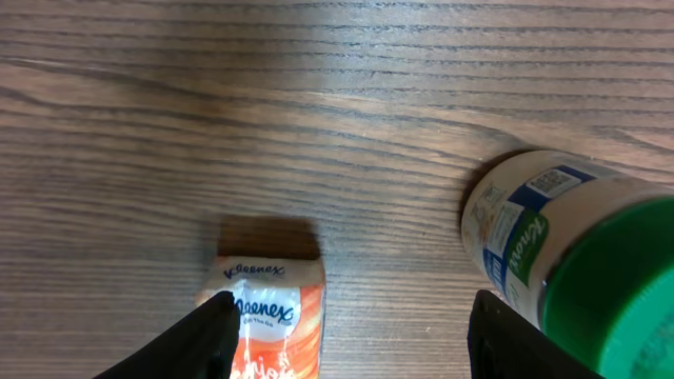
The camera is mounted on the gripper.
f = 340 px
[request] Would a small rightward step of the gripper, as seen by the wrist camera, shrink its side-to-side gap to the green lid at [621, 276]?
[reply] yes
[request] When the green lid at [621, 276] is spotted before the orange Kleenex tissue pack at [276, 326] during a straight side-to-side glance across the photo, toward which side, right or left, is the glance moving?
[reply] left
